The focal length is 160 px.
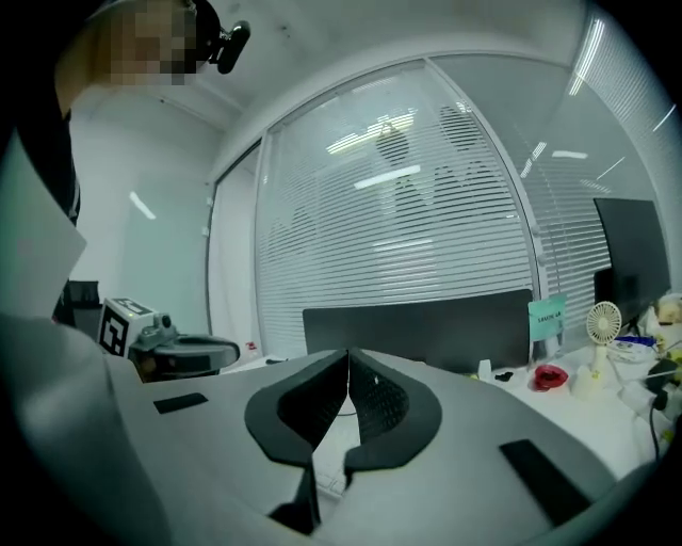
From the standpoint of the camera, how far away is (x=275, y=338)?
2.590 ft

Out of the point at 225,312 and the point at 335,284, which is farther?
the point at 225,312

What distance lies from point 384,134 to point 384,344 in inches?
33.74

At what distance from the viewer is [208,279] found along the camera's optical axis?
1.272 meters

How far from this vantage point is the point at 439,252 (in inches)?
18.82

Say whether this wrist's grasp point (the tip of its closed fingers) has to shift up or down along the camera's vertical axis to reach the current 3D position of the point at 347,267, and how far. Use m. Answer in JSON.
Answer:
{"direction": "up", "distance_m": 0.066}

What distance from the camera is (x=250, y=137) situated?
107.1 centimetres

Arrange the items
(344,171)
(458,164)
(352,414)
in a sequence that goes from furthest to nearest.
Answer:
(344,171) > (458,164) > (352,414)

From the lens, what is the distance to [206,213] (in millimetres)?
1339

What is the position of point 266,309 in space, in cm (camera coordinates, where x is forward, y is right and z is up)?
(82.8, -42.5, -21.8)

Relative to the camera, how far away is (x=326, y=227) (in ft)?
2.245

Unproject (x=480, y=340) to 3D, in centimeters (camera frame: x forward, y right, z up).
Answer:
(35.0, 38.3, -19.7)

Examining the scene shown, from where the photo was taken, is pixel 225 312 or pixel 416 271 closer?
pixel 416 271

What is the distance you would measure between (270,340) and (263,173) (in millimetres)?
1073

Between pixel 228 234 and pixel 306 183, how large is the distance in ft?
3.440

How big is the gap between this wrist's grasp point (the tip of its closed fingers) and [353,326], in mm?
446

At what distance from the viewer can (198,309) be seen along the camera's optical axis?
116.9 centimetres

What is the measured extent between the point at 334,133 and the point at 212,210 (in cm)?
152.4

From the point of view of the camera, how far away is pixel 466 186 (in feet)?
1.438

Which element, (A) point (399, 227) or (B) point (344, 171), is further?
(B) point (344, 171)

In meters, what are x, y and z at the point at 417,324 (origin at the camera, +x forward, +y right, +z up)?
(0.437, 0.216, -0.160)

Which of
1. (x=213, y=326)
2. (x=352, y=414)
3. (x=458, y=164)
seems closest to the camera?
(x=352, y=414)

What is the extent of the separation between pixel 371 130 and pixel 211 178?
1.883 metres

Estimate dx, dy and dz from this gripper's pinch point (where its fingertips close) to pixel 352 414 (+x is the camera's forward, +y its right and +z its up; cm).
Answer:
(21.3, 2.8, -30.3)

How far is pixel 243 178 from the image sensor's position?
4.121 ft

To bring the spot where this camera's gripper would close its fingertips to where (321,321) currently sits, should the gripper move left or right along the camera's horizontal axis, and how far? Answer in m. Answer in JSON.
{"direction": "left", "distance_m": 0.078}

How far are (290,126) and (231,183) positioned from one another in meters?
0.904
